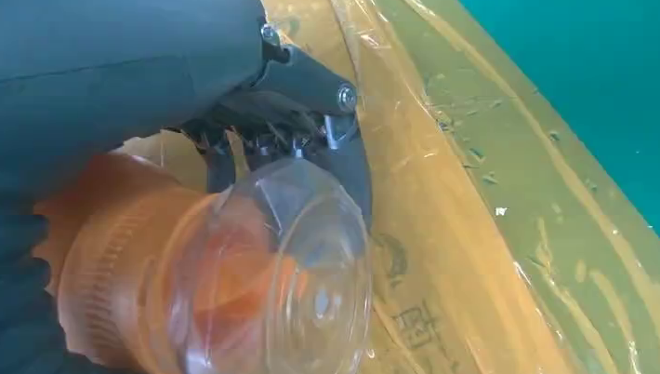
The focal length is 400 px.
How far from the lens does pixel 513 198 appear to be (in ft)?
0.461

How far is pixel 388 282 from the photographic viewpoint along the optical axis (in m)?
0.146

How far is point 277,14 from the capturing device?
201 mm

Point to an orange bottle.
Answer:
(209, 287)

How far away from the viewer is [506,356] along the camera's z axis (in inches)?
4.96

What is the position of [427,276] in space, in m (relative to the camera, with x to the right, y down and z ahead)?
(0.034, 0.032, 0.141)

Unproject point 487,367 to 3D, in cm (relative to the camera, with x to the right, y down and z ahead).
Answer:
(5.1, 5.8, 12.7)

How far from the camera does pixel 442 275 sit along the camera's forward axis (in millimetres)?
140

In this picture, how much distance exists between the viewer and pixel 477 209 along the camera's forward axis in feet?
0.469

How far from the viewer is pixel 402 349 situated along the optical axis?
0.137 metres

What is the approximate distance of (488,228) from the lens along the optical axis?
0.140 metres
